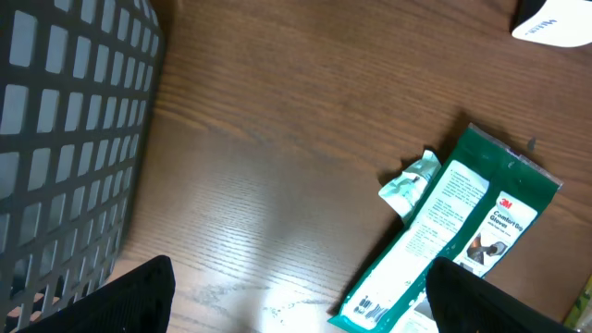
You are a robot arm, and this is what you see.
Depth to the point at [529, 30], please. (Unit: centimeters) 33.5 centimeters
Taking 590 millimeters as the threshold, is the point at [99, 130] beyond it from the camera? nope
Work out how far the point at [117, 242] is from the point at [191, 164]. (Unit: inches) 4.9 inches
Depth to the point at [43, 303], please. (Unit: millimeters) 229 millimeters
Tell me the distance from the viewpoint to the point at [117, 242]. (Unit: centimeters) 35.1 centimeters
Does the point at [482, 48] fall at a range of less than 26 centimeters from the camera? nope
